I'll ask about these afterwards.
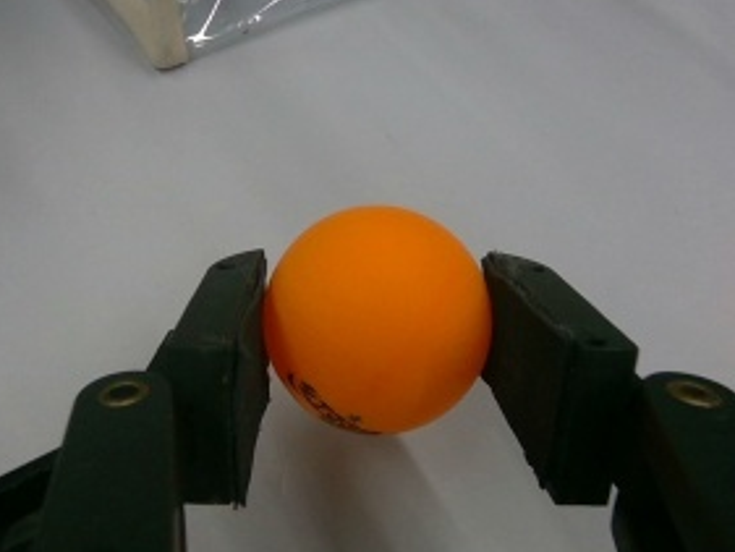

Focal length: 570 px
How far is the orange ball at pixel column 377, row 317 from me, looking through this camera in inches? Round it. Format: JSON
{"result_in": 3}
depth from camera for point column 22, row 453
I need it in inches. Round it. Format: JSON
{"result_in": 5}
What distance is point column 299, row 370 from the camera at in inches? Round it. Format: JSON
{"result_in": 3}
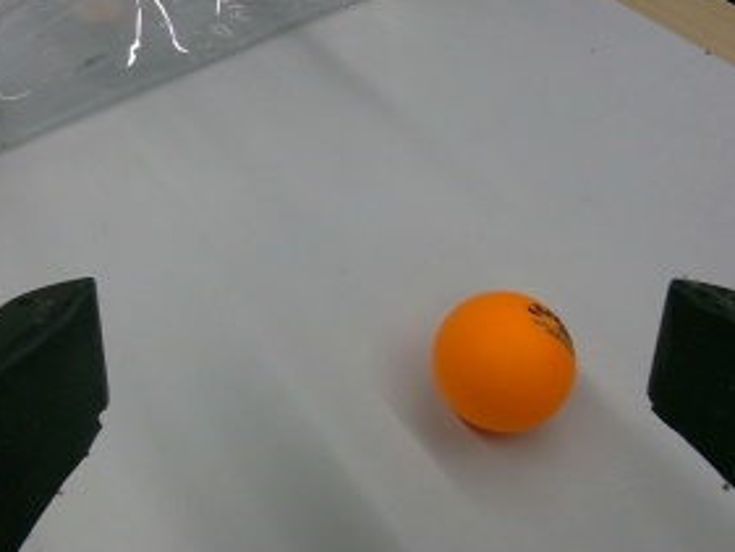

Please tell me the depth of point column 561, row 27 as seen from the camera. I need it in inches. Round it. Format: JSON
{"result_in": 12}
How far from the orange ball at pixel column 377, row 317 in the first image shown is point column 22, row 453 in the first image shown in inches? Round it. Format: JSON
{"result_in": 4}
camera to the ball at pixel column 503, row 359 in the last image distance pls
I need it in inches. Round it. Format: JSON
{"result_in": 6}
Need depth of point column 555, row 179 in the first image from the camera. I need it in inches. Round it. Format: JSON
{"result_in": 7}
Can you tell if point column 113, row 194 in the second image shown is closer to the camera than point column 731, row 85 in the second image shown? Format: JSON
{"result": true}
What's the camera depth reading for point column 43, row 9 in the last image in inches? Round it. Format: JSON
{"result_in": 11}
